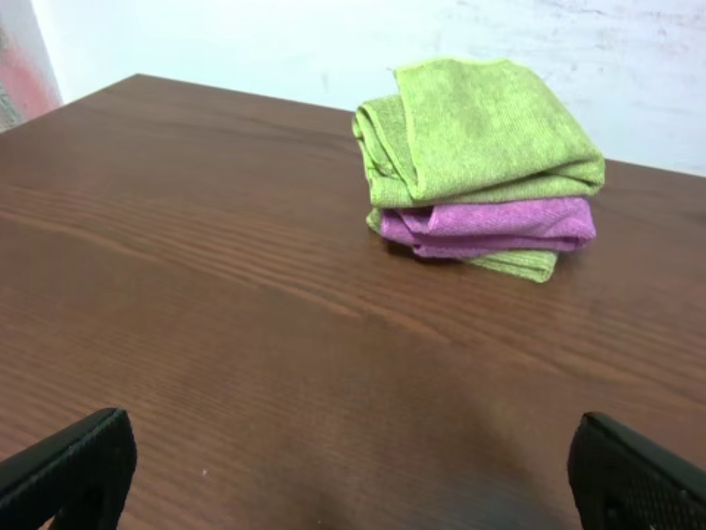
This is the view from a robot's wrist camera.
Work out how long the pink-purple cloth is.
14.5 cm
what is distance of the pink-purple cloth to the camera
32.3 cm
